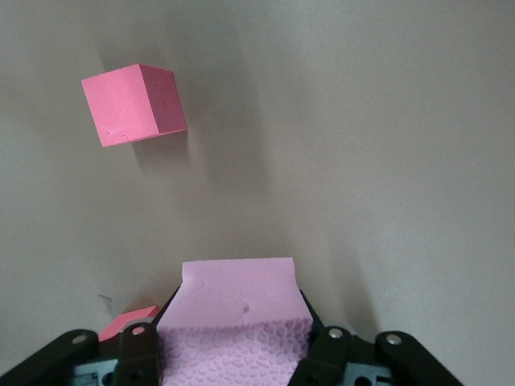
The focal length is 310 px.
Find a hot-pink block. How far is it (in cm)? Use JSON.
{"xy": [133, 104], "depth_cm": 26.4}
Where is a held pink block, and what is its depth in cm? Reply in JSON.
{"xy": [237, 314], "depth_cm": 12.7}
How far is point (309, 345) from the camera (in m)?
0.119
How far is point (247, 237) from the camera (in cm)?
34.0
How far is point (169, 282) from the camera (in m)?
0.375
